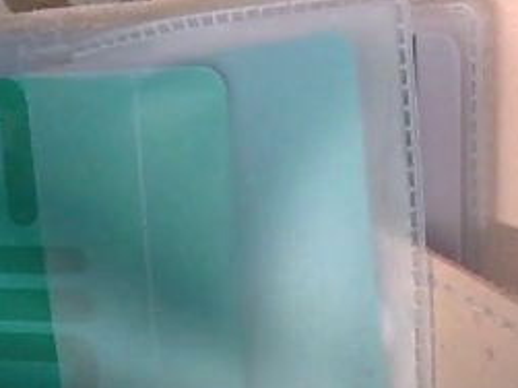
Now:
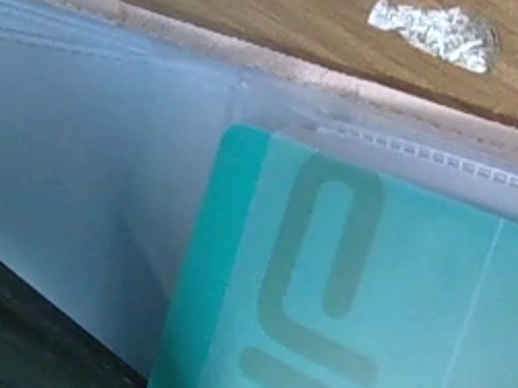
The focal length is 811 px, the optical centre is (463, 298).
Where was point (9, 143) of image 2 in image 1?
out of view
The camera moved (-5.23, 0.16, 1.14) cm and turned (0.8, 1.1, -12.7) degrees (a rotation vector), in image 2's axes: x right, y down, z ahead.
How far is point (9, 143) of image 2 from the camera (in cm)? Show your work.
Same point in image 1: out of view, so can't triangulate
Estimated depth ≈ 13.3 cm
